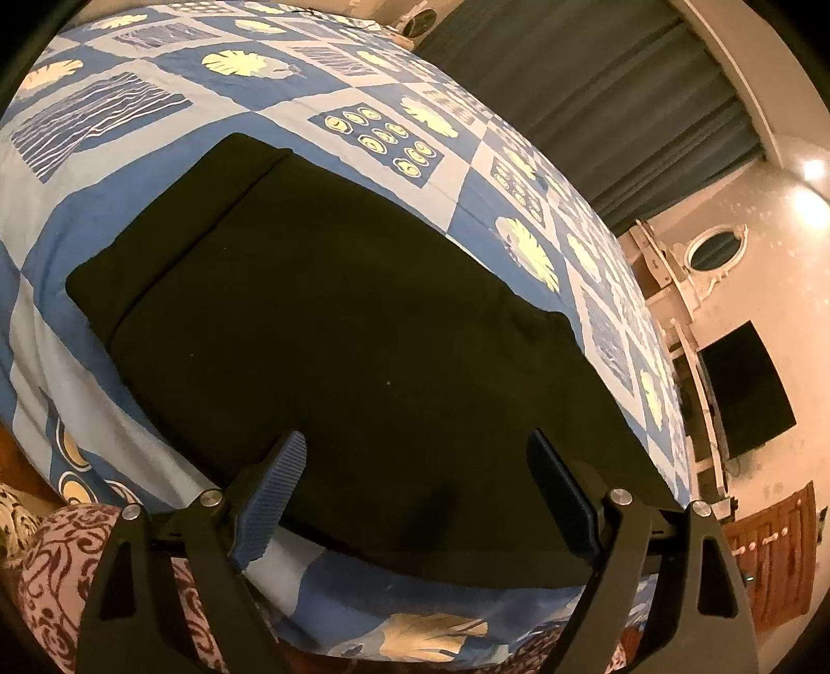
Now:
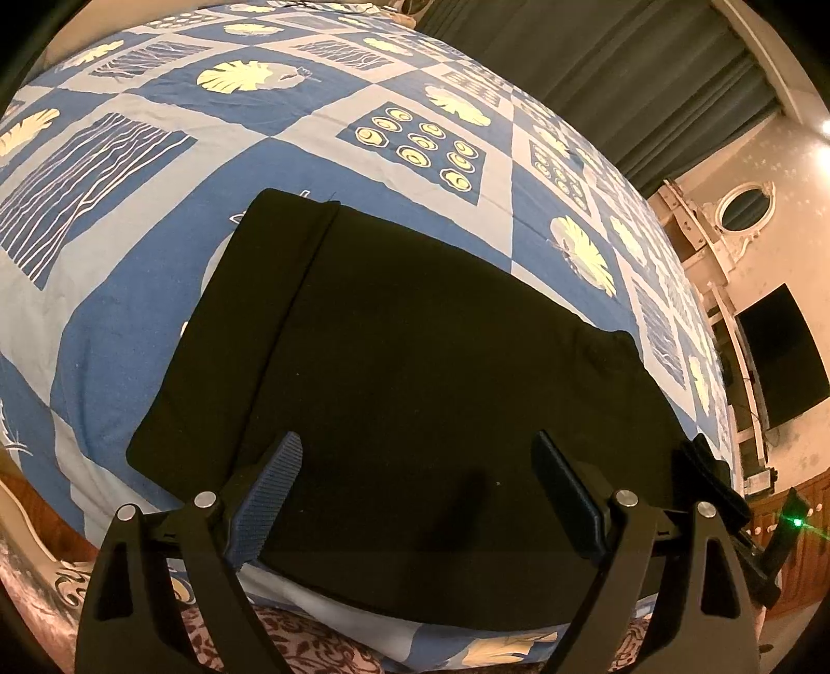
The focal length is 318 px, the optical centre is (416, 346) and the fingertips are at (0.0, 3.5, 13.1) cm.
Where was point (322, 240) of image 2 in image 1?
[269, 170]
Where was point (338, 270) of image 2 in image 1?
[276, 194]
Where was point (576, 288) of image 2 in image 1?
[511, 270]
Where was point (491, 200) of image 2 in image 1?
[438, 189]
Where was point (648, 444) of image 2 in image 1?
[594, 432]
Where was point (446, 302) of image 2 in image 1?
[364, 232]
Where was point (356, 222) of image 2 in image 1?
[303, 165]
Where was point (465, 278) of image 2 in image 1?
[386, 220]
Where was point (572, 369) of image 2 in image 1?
[497, 326]
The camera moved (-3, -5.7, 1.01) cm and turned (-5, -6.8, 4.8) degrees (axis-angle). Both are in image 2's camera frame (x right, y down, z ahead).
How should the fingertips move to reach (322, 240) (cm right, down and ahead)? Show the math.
Same point in image 1: (269, 170)
Lens distortion: too large to triangulate
Depth by eye: about 13.8 cm
Right of the camera: about -4.4 cm
Down from the camera: about -4.9 cm
From the fingertips = (right, down, depth) - fingertips = (-4.4, -4.9, 13.8) - (0.0, 3.5, 13.1) = (-4.4, -8.4, 0.7) cm
Between the fingers? no
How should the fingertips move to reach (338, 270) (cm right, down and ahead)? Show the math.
Same point in image 1: (276, 194)
Lens distortion: too large to triangulate
Depth by eye: about 13.8 cm
Right of the camera: about -3.5 cm
Down from the camera: about -3.4 cm
From the fingertips = (right, down, depth) - fingertips = (-3.5, -3.4, 13.8) - (0.0, 3.5, 13.1) = (-3.5, -6.9, 0.7) cm
Between the fingers? no
